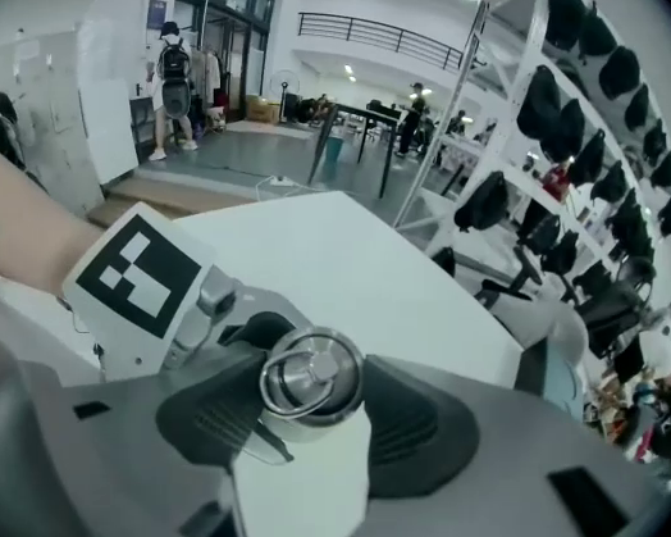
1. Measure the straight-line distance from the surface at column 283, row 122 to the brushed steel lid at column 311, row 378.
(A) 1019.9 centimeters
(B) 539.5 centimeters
(B)
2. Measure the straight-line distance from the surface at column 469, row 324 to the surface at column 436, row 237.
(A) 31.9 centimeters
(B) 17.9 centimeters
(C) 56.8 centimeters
(C)
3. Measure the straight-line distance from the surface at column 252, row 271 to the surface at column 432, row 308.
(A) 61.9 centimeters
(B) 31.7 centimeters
(B)
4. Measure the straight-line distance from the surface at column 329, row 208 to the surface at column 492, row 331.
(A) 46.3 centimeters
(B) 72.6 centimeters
(A)
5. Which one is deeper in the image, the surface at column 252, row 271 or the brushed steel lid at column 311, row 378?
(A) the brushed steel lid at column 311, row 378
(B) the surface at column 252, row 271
(B)
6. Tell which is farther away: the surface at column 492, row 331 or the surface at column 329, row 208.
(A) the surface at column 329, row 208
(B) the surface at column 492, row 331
(A)
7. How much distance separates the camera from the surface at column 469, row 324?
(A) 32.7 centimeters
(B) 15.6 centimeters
(A)
